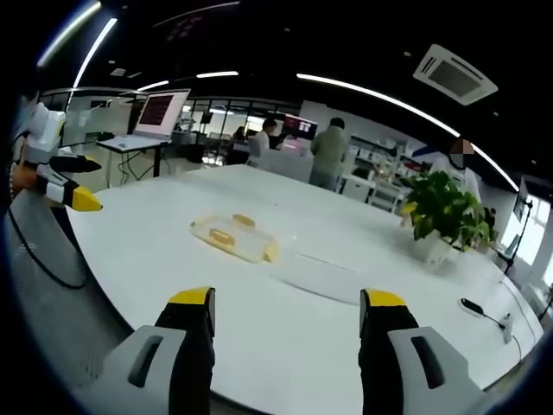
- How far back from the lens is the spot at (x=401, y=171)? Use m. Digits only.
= 4.903
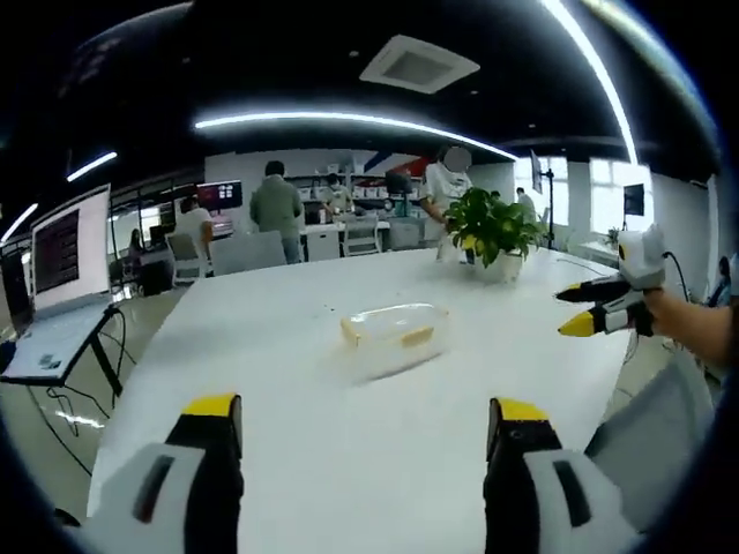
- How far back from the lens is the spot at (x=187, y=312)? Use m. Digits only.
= 0.621
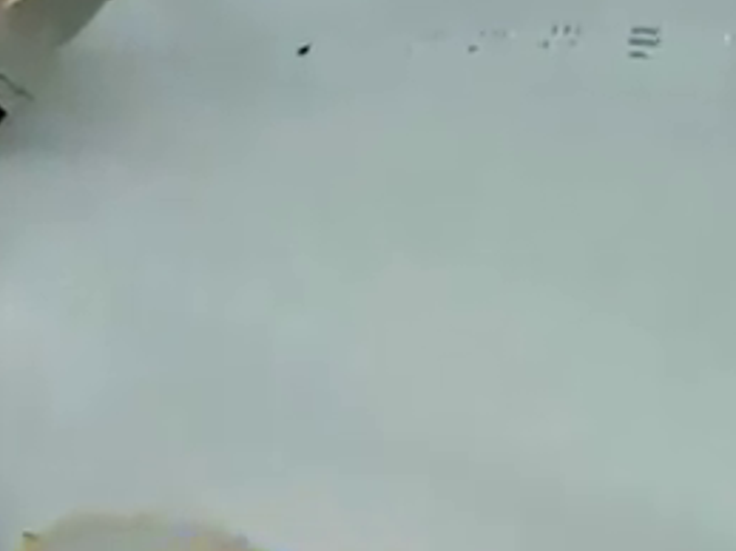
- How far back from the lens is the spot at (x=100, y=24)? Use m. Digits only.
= 0.671
